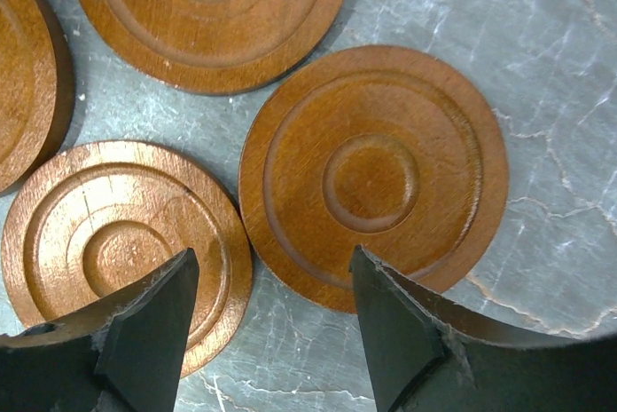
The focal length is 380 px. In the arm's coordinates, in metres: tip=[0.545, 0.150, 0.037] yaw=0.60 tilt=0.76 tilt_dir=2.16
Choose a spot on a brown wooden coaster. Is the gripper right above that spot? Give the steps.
Brown wooden coaster: pixel (375, 157)
Going straight down, the gripper lands at: (274, 250)
Error right in the image ≈ 0.042 m
Error up in the image ≈ 0.039 m
Image right, in the arm's axes = (cos(yaw), sin(yaw)) = (cos(0.60), sin(0.60)) = (0.825, 0.565)
Image up, in the arm's axes = (-sin(yaw), cos(yaw)) = (-0.565, 0.825)
Move = error right * image right + error up * image up = 0.042 * (0.825, 0.565) + 0.039 * (-0.565, 0.825) = (0.013, 0.056) m
Goal = tip + move = (0.545, 0.150) + (0.013, 0.056) = (0.558, 0.206) m
Length of the move = sqrt(0.013^2 + 0.056^2) = 0.057 m
Lined up (within 0.02 m)? 0.057 >= 0.02, so no
